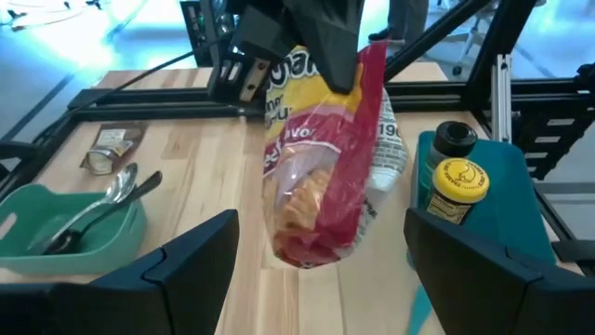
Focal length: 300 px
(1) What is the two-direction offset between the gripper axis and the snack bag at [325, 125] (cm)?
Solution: It's 0.1 cm right and 3.0 cm up.
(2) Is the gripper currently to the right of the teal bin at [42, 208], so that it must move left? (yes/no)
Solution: Yes.
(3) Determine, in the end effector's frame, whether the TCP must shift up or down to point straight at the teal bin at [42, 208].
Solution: The gripper should go down.
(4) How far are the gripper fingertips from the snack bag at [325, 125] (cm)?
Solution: Approximately 4.2 cm.
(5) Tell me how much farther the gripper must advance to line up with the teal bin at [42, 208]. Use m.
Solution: Roughly 0.243 m ahead of the tips.
